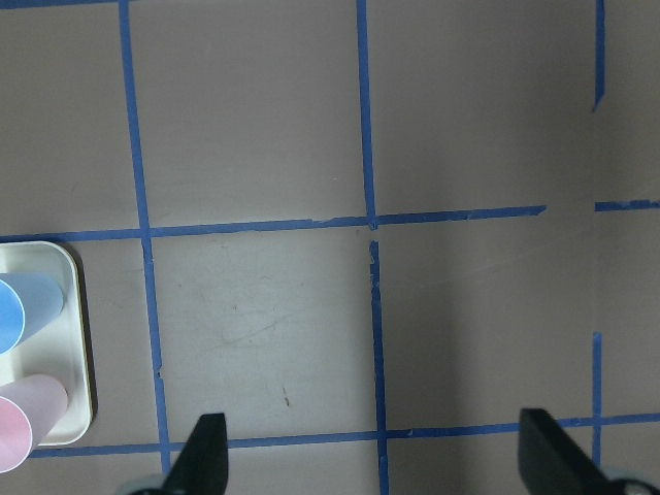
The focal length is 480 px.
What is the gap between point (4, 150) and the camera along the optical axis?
1.593 feet

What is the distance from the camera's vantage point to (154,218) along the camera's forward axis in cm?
49.8

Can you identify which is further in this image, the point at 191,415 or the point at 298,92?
the point at 191,415

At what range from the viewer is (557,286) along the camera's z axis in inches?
20.38

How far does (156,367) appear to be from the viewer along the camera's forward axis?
521 millimetres

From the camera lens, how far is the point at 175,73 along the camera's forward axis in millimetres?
479

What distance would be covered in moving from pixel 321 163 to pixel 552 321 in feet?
0.99

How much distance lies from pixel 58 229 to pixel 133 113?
0.14 m

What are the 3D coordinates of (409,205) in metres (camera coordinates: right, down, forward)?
(0.074, -0.044, 0.502)

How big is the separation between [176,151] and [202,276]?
13.2cm

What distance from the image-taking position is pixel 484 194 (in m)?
0.50

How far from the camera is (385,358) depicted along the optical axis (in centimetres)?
52.4

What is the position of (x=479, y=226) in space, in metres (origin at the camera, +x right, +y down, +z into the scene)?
(0.148, -0.022, 0.507)

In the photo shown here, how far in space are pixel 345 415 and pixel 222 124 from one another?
0.34m

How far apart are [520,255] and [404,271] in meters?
0.12

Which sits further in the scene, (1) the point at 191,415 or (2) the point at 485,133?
(1) the point at 191,415

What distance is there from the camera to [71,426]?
52.0 centimetres

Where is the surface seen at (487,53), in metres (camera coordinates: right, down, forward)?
(0.149, -0.195, 0.483)

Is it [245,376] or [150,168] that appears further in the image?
[245,376]

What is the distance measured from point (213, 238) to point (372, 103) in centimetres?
21.4

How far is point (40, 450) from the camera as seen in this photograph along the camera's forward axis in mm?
529
